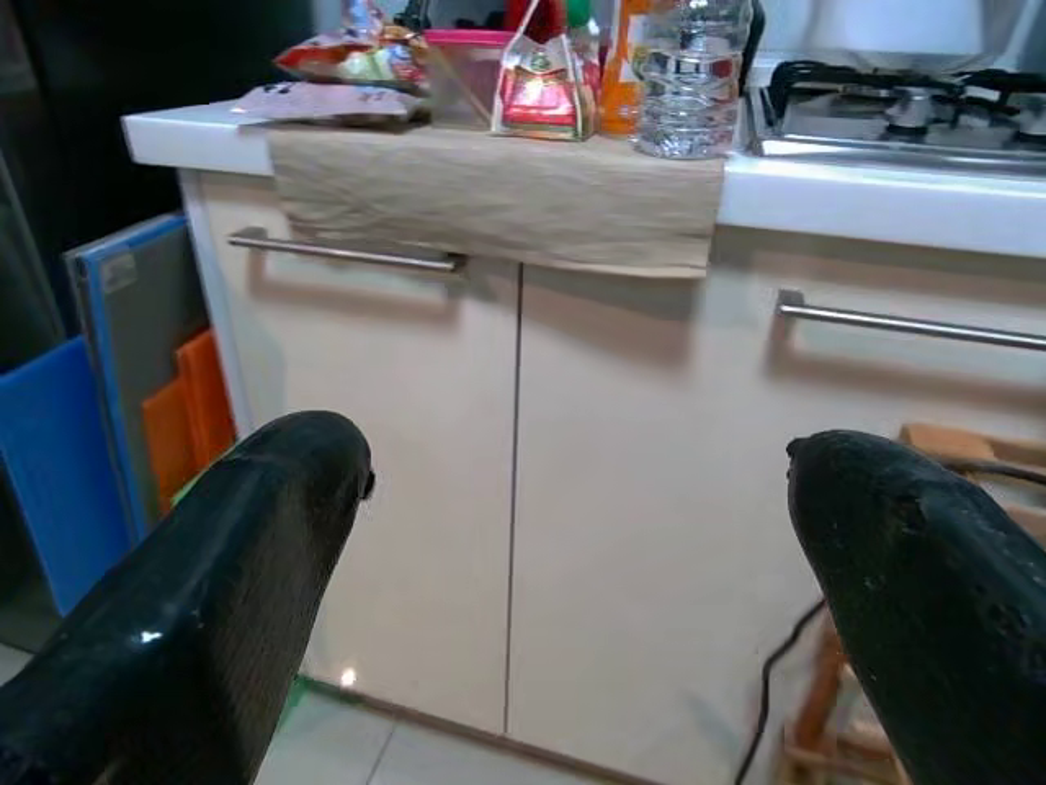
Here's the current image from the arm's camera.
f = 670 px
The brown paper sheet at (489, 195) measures 3.4 inches across.
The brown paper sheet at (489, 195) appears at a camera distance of 19.0 inches.
